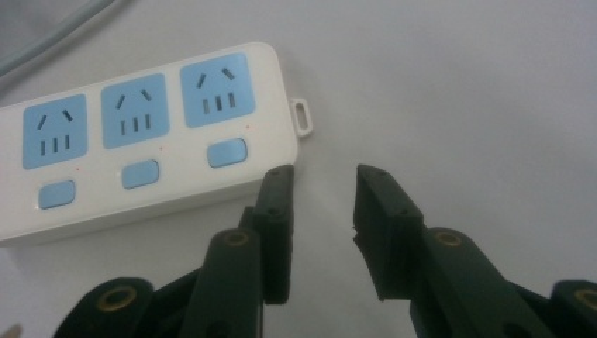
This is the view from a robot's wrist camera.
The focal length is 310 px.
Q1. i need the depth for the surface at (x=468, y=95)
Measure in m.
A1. 0.165 metres

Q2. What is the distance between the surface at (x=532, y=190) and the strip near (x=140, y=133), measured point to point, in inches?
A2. 7.6 inches

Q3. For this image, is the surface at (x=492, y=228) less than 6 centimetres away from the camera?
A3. No

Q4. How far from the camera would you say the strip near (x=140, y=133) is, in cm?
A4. 14.6 centimetres

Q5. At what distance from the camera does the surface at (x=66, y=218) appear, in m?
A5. 0.139 metres

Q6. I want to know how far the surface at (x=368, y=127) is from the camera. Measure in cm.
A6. 16.6 centimetres

